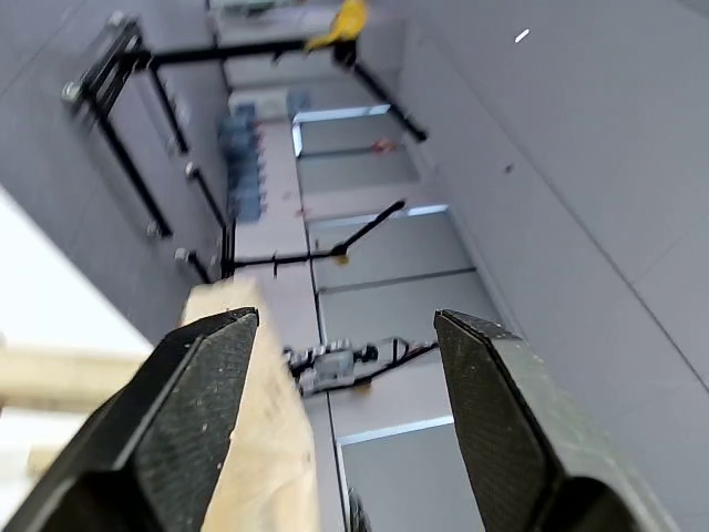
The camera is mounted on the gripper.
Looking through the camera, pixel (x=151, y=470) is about 6.1cm away.
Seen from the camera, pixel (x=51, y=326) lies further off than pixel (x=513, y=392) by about 27.4cm.
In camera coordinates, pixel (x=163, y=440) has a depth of 6.2cm.
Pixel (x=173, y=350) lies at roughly 6.9cm from the camera.
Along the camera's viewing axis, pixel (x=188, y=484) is 6.8cm out.
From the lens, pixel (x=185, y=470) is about 6.7cm away.
